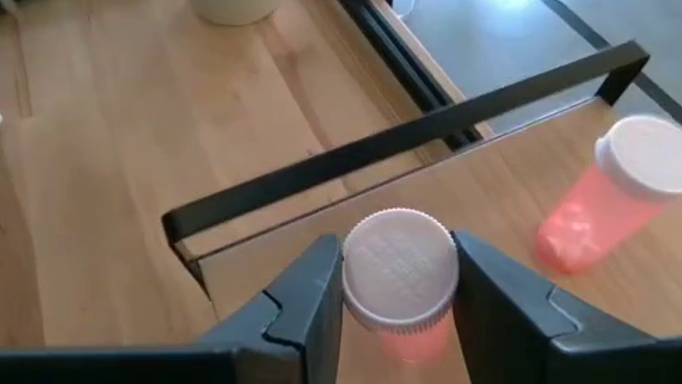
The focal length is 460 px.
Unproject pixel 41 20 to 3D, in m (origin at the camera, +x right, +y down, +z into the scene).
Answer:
(-0.308, -0.177, 0.465)

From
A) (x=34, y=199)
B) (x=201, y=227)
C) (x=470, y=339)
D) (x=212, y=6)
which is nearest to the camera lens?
(x=470, y=339)

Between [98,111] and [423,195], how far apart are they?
1.094 feet

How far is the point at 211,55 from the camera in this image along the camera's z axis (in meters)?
0.442

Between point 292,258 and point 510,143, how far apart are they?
4.46 inches

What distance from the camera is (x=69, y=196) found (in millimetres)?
356

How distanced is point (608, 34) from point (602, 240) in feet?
6.662

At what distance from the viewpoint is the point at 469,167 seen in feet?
0.652

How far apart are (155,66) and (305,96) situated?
149 millimetres

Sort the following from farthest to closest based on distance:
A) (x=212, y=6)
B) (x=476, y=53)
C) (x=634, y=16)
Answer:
(x=634, y=16) → (x=476, y=53) → (x=212, y=6)

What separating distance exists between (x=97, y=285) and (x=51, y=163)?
122 mm

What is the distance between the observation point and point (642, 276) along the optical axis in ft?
0.568

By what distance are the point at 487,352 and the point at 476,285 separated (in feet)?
0.038

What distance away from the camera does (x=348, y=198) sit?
0.189 metres

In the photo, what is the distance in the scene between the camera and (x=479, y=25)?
1.802m

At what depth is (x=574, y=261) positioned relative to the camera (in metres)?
0.163

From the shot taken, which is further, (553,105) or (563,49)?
(563,49)

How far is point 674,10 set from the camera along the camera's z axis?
6.159 ft

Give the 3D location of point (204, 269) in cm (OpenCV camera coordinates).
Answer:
(-5.0, 2.8, 16.8)

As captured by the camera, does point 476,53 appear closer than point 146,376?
No

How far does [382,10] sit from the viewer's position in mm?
472

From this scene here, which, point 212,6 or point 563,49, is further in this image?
point 563,49

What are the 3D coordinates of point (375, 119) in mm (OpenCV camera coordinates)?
(31, -65, 403)
